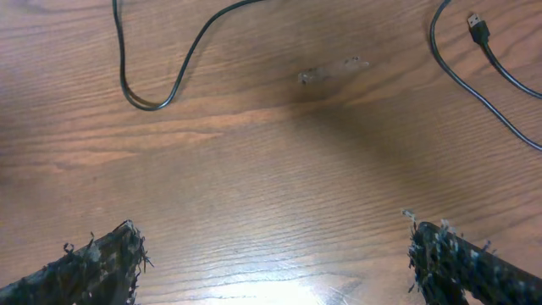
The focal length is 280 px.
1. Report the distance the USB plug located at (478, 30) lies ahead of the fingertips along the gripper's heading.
25.6 centimeters
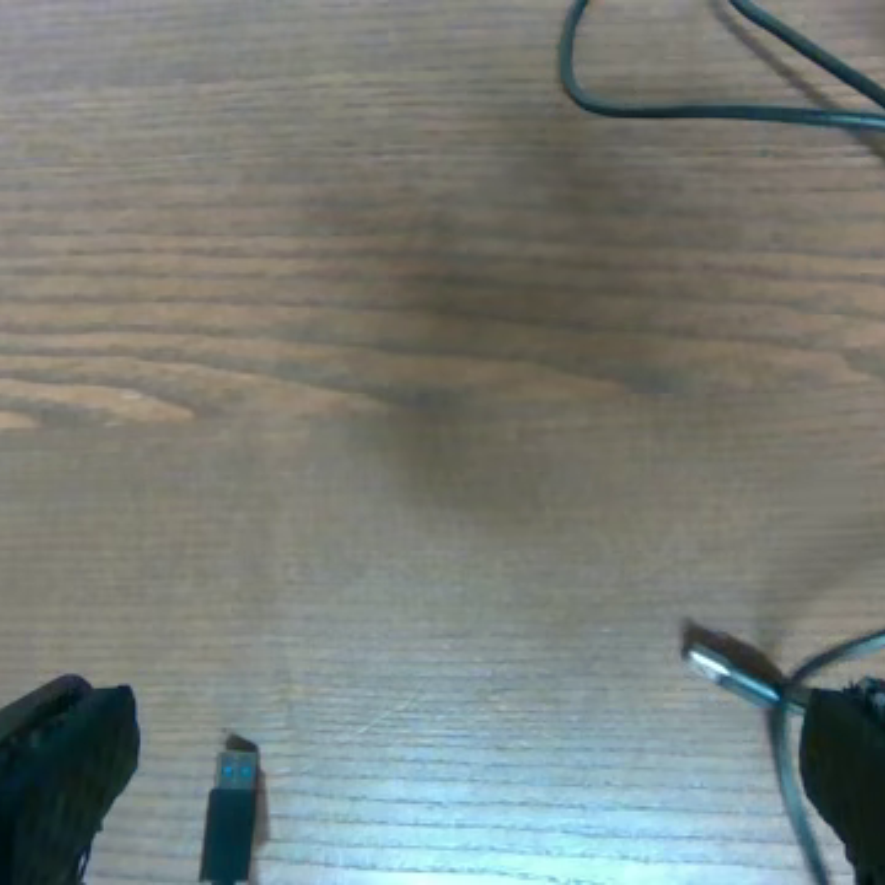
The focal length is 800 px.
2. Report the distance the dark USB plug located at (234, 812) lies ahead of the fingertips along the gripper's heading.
10.8 centimeters
